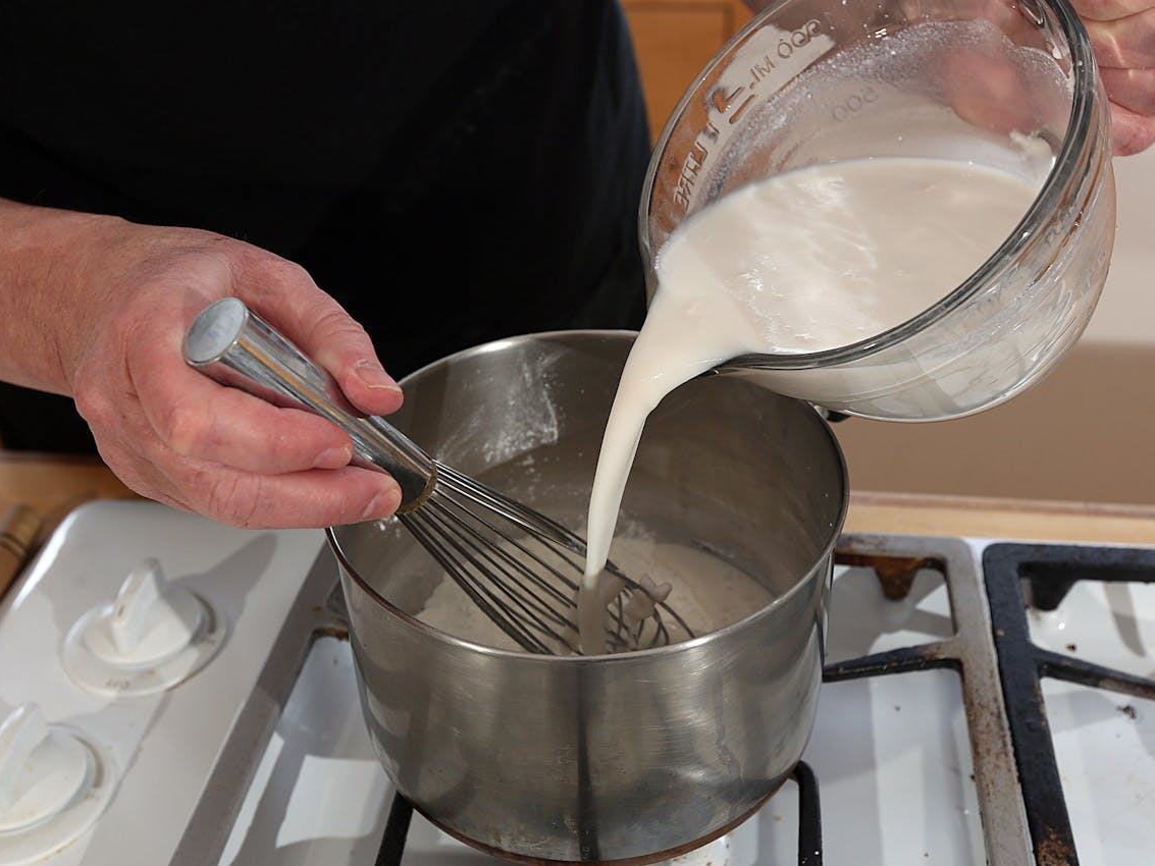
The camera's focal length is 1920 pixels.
[request] What is the Euclidean distance between the metal whisk at (445, 503) and the glass measuring cup at (919, 102) (cm)? A rough figure will do. Leave out the unit.
[reply] 23
[request] Along the viewing direction, how far away is the whisk handle at (299, 386) (cm)? A rough figure will do. Leave out the unit.
[reply] 59
[request] depth from camera for the glass measuring cup at (919, 102)
I need it in cm. A rough figure will do. Leave out the unit.
[reply] 71
[request] Tell me how wide the white stove knob at (142, 637) is. I need it in cm. A rough figure will do. Leave out the unit.
[reply] 6
